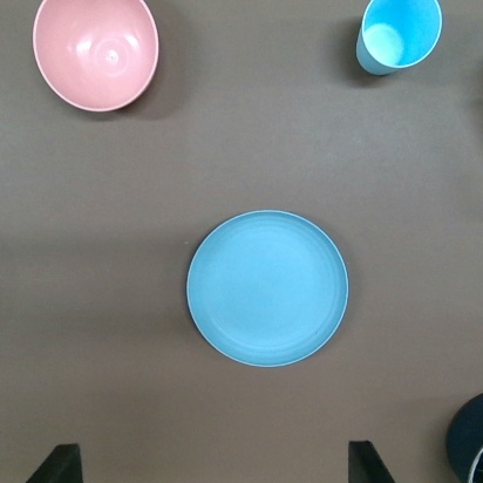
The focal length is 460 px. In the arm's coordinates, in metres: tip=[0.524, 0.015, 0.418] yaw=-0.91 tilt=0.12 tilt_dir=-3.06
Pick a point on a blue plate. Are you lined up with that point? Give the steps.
Blue plate: at (269, 276)
Where the gripper would land: (255, 260)
Gap right in the picture ~ 0.017 m
Gap up in the picture ~ -0.021 m
Picture right, in the arm's axes = (cos(yaw), sin(yaw)) = (cos(-0.91), sin(-0.91)) = (0.614, -0.790)
Picture up, in the arm's axes = (-sin(yaw), cos(yaw)) = (0.790, 0.614)
Move = gap right * picture right + gap up * picture up = 0.017 * (0.614, -0.790) + (-0.021) * (0.790, 0.614) = (-0.006, -0.026) m
Goal = tip + move = (0.524, 0.015) + (-0.006, -0.026) = (0.518, -0.011) m
Length of the move = sqrt((-0.006)**2 + (-0.026)**2) = 0.027 m
Lined up (within 0.02 m)? 0.027 >= 0.02, so no
